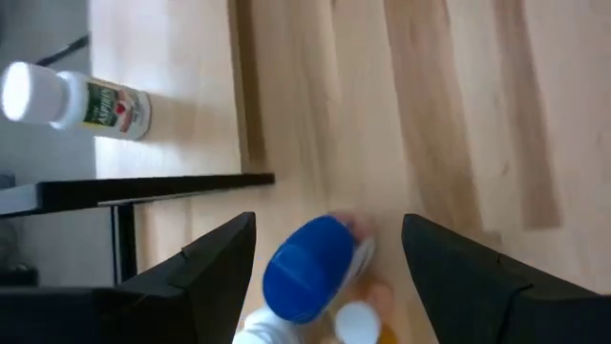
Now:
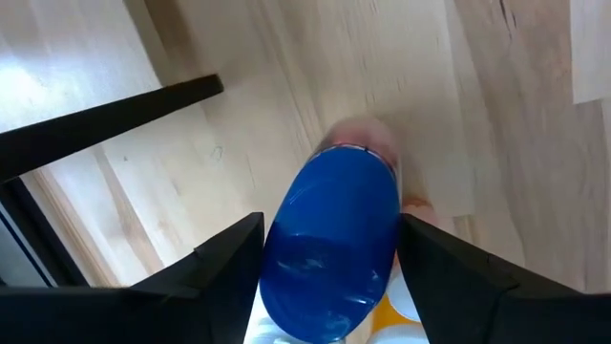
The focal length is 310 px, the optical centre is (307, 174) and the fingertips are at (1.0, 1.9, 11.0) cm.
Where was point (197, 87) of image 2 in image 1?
[260, 178]
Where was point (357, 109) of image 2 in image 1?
[350, 204]
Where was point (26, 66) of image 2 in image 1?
[178, 149]
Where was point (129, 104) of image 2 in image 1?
[216, 177]
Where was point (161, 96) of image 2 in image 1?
[237, 177]
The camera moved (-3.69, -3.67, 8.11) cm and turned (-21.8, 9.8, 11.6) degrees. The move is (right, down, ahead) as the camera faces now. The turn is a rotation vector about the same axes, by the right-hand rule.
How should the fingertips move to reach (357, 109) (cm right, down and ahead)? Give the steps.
Match in image 1: (350, 204)
Lens distortion: small
With the camera's turn undone = (350, 204) rotated by (21.8, -9.8, -11.6) degrees = (290, 80)
Disparity in x = 290 - 357 = -67 px
Pixels from centre = 290 - 307 = -17 px
Depth = (focal length * move right - pixels from centre * move ahead) / disparity = (310 * (-3.69) - (-17) * 8.11) / (-67) = (-1143.9 - (-137.87)) / (-67) = -1006.03 / (-67) = 15.0 cm
Right of the camera = (x - centre x) * depth / focal length = (357 - 307) * 15.0 / 310 = 2.4 cm
Down from the camera = (y - centre y) * depth / focal length = (109 - 174) * 15.0 / 310 = -3.1 cm
Offset = (right, down, depth) - fingertips = (2.4, -3.1, 15.0) - (1.0, 1.9, 11.0) = (1.4, -5.0, 4.0) cm
Between the fingers? no
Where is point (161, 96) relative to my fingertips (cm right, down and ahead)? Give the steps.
Match in image 1: (237, 177)
Lens distortion: small, but the parallax is too slight for a reliable depth
Depth by eye: about 12.6 cm
Right of the camera = (x - centre x) * depth / focal length = (161 - 307) * 12.6 / 310 = -5.9 cm
Down from the camera = (y - centre y) * depth / focal length = (96 - 174) * 12.6 / 310 = -3.2 cm
Offset = (right, down, depth) - fingertips = (-5.9, -3.2, 12.6) - (1.0, 1.9, 11.0) = (-6.9, -5.1, 1.6) cm
Between the fingers? no
